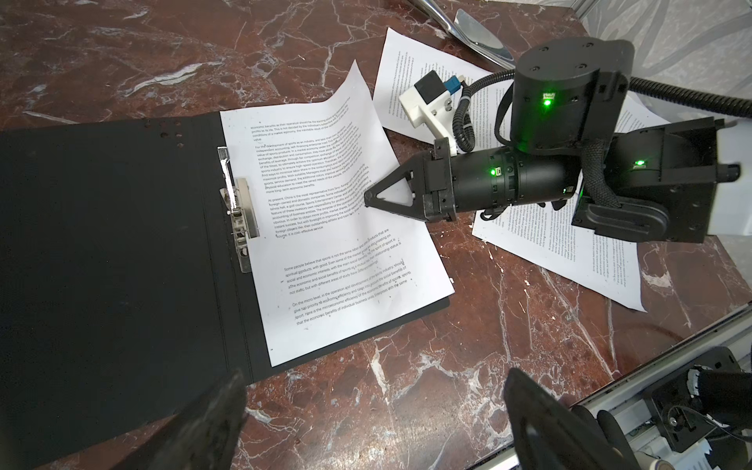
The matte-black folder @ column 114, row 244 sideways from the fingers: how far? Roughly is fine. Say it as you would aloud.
two hundred sixty-two millimetres to the left
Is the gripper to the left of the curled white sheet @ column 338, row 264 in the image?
no
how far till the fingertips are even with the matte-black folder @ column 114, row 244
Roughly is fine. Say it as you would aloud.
one hundred seventy-seven millimetres
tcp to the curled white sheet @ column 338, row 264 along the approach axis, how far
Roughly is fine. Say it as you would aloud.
two hundred five millimetres
